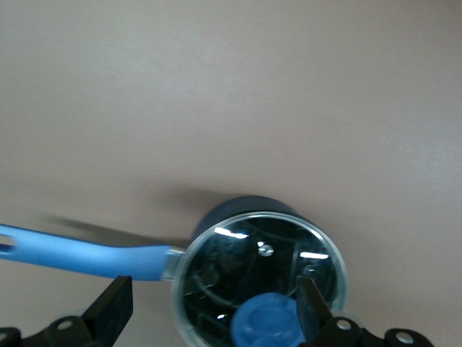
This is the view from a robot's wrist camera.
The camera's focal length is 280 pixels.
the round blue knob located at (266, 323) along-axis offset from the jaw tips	5.0 cm.
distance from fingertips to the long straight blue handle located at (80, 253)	15.7 cm.
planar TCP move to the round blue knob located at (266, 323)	3.6 cm to the right, 5.8 cm down.
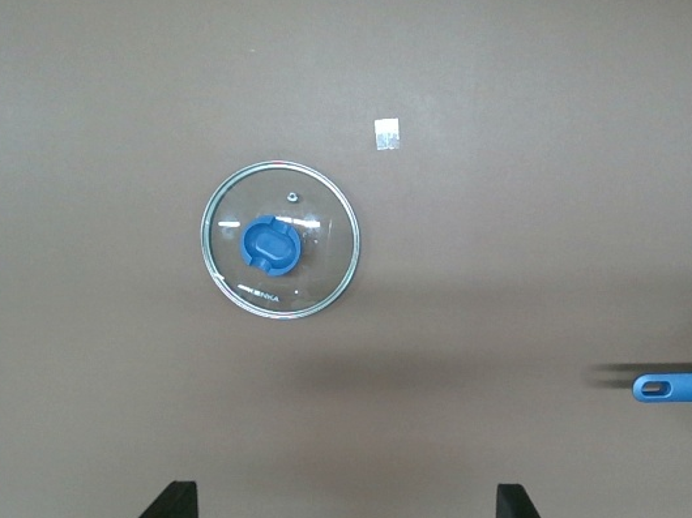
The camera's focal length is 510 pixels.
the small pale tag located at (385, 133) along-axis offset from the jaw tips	38.2 cm.
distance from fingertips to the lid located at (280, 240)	36.8 cm.
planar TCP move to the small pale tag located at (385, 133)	1.4 cm to the right, 20.5 cm up.
